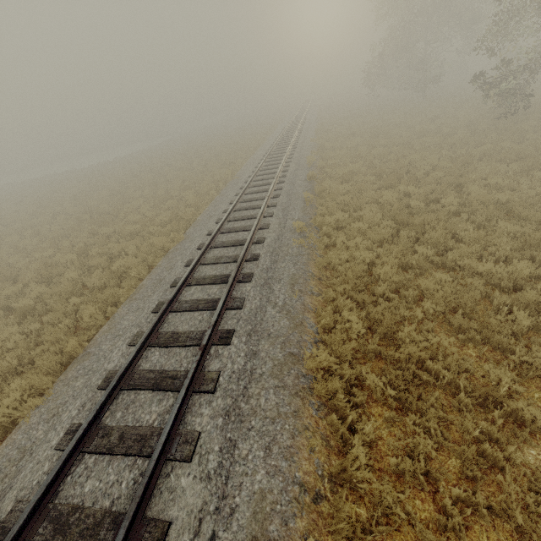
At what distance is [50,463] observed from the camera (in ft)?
14.3

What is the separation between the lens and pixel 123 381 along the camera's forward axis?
5.34 m

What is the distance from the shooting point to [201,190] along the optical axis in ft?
55.9

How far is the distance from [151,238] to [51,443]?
29.5 ft

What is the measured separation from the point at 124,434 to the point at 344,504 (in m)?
3.53

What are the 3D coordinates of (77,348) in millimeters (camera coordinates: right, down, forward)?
(-4733, 1916, 6629)

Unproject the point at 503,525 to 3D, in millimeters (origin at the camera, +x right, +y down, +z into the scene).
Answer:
(2885, 3158, 3352)

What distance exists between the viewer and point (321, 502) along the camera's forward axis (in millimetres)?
3672

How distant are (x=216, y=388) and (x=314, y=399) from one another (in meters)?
1.77

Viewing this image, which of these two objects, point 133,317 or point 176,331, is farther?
point 133,317

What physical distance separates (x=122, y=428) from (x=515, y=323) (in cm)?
744

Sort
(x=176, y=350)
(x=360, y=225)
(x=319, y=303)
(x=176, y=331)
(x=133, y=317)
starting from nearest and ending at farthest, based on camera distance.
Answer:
(x=176, y=350), (x=176, y=331), (x=319, y=303), (x=133, y=317), (x=360, y=225)

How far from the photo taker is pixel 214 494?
12.0 ft

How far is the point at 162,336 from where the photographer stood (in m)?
6.22

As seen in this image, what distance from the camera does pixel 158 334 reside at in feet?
20.7

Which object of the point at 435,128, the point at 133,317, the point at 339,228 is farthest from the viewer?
the point at 435,128

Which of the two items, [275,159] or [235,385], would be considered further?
[275,159]

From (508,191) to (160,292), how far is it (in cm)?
1232

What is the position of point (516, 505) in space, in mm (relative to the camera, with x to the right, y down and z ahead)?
(2998, 2854, 3291)

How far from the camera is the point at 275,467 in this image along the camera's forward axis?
12.6 feet

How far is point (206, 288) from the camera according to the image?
759 cm

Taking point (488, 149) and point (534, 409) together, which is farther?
point (488, 149)

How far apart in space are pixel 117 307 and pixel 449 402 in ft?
30.1
